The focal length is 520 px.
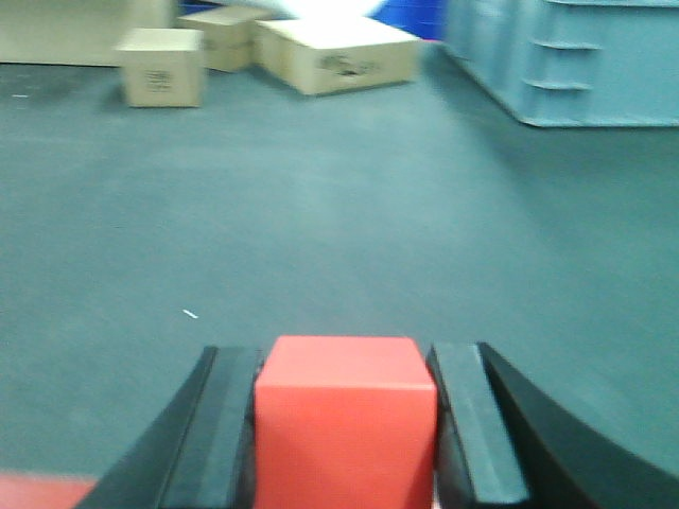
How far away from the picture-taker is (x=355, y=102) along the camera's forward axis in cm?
94.7

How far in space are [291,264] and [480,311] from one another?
190 millimetres

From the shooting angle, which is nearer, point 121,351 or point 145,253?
point 121,351

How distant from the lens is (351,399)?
92mm

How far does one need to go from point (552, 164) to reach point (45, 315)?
65.4 centimetres

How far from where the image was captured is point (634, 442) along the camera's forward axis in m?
0.370

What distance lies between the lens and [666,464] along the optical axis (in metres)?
0.356

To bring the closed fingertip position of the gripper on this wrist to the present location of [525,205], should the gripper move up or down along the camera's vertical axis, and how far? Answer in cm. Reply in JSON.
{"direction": "up", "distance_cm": 6.7}

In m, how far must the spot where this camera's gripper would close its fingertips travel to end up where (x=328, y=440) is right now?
0.028

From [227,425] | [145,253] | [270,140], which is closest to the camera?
[227,425]

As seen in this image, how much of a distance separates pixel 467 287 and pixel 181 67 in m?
0.606

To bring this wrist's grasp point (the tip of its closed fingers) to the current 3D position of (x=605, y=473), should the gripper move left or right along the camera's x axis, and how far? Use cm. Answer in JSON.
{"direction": "right", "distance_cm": 3.8}

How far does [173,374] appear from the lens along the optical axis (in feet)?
1.331

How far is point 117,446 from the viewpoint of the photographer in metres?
0.353

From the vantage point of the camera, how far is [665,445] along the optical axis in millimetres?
369

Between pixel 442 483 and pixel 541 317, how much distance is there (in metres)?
0.410

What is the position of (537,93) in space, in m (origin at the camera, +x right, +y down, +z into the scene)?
(0.314, -0.224, 0.836)

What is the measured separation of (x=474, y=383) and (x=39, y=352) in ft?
1.386

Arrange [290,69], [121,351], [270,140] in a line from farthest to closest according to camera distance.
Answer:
[290,69] > [270,140] > [121,351]

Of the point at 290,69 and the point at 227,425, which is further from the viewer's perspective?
the point at 290,69

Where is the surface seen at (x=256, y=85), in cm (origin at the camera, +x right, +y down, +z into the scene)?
(-15.8, -28.6, 100.3)

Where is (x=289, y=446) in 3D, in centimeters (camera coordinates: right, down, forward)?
(-0.9, 3.8, 9.3)

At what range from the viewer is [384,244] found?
572 millimetres

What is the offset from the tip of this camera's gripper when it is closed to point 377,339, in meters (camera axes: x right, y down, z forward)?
(0.009, -0.004, 0.009)

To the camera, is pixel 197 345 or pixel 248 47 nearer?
pixel 197 345

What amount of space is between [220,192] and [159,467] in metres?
0.603

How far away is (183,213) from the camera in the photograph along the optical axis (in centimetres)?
61.3
